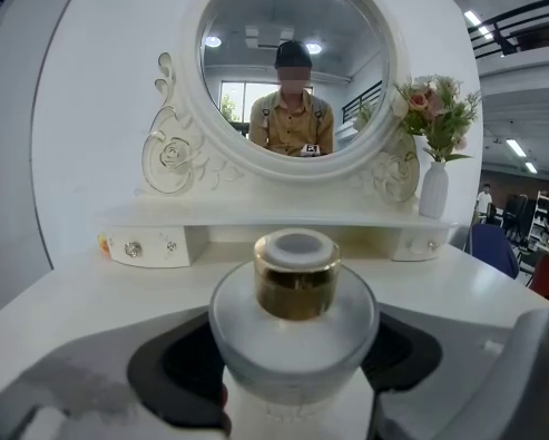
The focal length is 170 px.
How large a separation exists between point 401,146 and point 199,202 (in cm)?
47.8

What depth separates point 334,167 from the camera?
32.6 cm

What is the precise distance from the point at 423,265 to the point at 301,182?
0.312 meters

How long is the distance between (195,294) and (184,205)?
0.186m

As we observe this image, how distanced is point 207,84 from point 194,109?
65 millimetres

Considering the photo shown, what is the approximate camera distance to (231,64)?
115.83 inches

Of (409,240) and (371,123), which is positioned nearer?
(409,240)

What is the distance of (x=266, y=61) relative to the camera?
2893 millimetres

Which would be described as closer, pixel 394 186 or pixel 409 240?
pixel 409 240

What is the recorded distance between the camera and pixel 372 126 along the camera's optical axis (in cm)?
30.8

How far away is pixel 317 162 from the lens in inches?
12.75

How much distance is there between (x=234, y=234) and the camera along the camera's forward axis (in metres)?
0.357

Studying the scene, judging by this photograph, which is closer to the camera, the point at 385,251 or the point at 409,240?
the point at 409,240

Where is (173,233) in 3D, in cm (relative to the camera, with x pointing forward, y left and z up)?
(23.8, 15.5, -2.1)

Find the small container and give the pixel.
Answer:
(295, 313)

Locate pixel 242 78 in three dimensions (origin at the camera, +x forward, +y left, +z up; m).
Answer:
(3.120, 0.777, 3.208)

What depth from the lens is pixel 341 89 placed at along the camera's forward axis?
10.969ft

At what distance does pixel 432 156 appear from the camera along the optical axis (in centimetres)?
27.3
